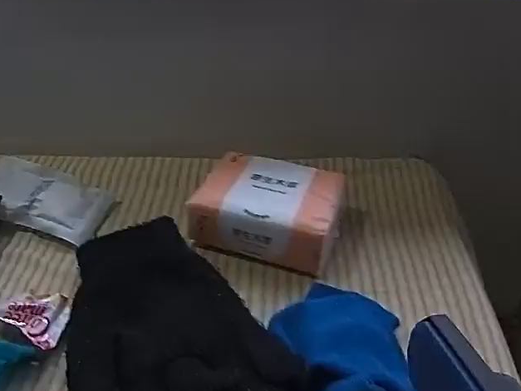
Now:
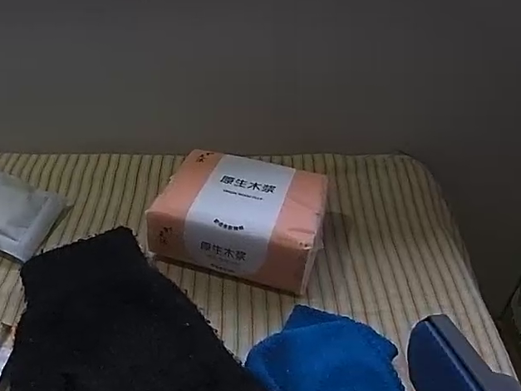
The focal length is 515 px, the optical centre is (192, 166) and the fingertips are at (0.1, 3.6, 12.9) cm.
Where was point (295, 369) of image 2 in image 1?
[308, 330]
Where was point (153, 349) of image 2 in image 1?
[189, 313]
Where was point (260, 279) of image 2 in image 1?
[284, 262]
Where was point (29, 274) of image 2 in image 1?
[83, 255]
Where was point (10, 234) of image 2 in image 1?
[66, 223]
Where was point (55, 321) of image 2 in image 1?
[105, 292]
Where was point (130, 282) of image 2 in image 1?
[171, 260]
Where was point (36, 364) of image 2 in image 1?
[89, 327]
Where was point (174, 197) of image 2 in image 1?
[209, 191]
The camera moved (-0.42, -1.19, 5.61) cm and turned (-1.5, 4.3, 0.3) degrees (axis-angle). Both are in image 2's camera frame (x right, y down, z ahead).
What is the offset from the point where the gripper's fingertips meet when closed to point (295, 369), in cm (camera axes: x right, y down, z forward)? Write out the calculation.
In image 1: (308, 330)
Lens distortion: too large to triangulate
Depth: about 23.5 cm
Right of the camera: about 5.0 cm
Down from the camera: about 10.0 cm
Offset = (right, down, depth) - fingertips = (5.0, 10.0, 23.5) - (0.1, 3.6, 12.9) = (4.9, 6.4, 10.6) cm
Between the fingers? no
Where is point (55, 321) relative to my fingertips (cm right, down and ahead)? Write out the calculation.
In image 1: (105, 292)
Lens distortion: too large to triangulate
Depth: about 27.7 cm
Right of the camera: about -7.8 cm
Down from the camera: about 8.8 cm
Offset = (right, down, depth) - fingertips = (-7.8, 8.8, 27.7) - (0.1, 3.6, 12.9) = (-7.9, 5.2, 14.8) cm
Between the fingers? no
